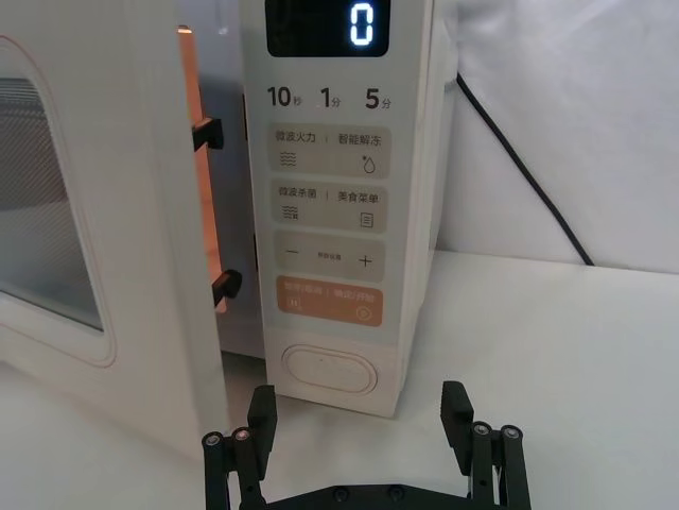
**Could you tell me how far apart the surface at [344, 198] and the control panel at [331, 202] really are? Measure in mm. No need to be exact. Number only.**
7

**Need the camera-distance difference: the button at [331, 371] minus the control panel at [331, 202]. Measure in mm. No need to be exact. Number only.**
45

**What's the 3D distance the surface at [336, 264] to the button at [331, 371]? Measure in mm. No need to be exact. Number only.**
72

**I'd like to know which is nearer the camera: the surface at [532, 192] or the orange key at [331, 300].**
orange key at [331, 300]

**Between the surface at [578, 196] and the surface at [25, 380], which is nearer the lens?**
surface at [25, 380]

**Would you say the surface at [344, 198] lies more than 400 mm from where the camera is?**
no

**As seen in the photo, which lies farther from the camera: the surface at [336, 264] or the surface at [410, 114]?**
surface at [336, 264]

